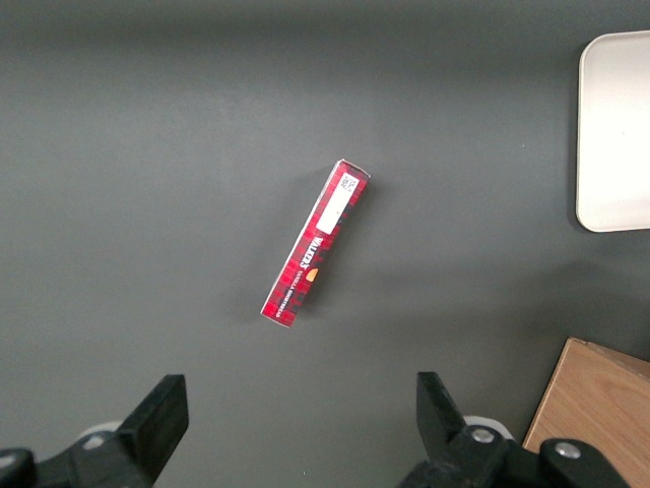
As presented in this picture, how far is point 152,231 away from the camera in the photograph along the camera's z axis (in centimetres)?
54.7

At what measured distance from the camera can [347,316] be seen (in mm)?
571

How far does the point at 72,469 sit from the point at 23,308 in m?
0.60

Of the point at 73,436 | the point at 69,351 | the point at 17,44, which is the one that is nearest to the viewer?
the point at 17,44

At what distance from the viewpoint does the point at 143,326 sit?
568 millimetres

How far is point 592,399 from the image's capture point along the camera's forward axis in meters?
0.51

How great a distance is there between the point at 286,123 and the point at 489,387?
0.49m

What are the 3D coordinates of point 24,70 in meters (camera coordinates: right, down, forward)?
(-0.394, -0.232, 0.511)

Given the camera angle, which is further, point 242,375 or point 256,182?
point 242,375

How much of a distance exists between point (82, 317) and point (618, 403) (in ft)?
2.36

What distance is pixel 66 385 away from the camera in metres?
0.58

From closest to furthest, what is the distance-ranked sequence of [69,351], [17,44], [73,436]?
[17,44]
[69,351]
[73,436]

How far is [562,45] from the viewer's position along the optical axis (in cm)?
52.0

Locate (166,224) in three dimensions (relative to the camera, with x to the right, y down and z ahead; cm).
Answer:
(-22.5, -3.5, 54.5)

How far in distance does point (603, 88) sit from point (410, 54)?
267 millimetres

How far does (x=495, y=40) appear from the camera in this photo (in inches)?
20.31

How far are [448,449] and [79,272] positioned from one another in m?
0.60

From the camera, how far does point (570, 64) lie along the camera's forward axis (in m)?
0.52

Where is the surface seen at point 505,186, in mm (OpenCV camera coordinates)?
(247, -87, 546)

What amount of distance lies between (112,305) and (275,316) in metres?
0.25

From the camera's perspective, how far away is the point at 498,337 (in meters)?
0.58

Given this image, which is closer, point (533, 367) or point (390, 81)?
point (390, 81)

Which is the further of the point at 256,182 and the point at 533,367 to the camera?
the point at 533,367
